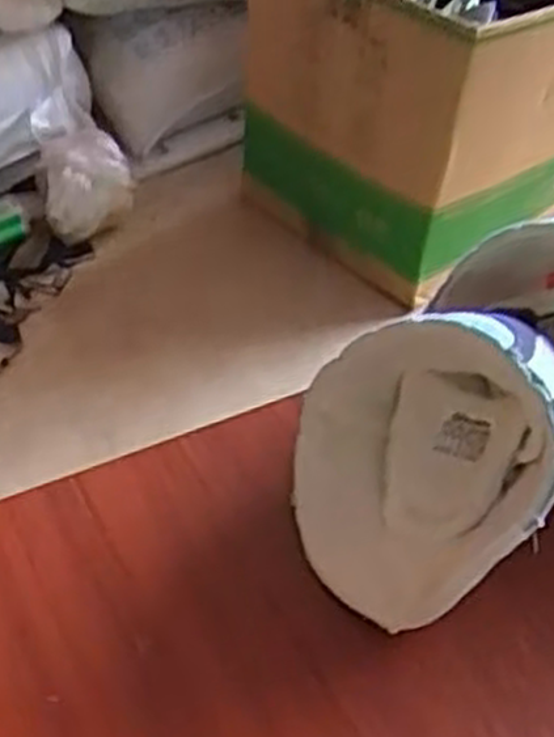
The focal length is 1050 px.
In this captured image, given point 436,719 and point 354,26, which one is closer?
point 436,719

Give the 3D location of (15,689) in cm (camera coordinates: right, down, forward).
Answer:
(-8.5, 10.4, 32.5)

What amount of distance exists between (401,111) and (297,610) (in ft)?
2.762

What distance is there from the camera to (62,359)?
1.176m

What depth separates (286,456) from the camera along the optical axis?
0.389 meters

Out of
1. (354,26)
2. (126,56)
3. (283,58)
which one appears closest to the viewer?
(354,26)

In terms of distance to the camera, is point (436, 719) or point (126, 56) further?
point (126, 56)

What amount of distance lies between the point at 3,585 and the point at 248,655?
8.8cm

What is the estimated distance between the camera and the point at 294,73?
1.205m

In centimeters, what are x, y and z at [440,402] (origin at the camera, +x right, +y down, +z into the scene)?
(5.8, 1.3, 38.2)

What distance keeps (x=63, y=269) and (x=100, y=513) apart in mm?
923

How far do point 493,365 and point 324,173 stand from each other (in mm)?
921

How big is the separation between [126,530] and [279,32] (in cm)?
93.3

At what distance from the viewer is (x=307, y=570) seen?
0.359 metres

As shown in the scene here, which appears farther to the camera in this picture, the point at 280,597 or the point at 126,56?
the point at 126,56

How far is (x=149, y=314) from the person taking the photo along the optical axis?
4.068 ft

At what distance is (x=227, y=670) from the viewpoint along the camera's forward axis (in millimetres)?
332

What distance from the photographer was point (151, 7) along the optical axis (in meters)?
1.344

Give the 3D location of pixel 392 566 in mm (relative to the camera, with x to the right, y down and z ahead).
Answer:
(39, 67, 351)

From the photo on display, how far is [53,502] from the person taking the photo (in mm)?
376

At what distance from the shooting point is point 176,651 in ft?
1.100

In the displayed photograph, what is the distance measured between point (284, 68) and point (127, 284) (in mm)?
297

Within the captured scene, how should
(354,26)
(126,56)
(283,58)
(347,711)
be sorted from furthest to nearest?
(126,56) → (283,58) → (354,26) → (347,711)
